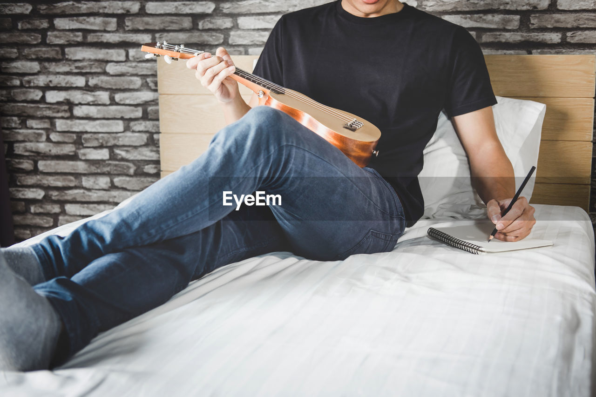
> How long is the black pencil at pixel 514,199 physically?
approx. 0.16 m
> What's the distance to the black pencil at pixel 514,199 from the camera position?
approx. 1.14 m
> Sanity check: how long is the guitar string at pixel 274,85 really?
approx. 0.43 m
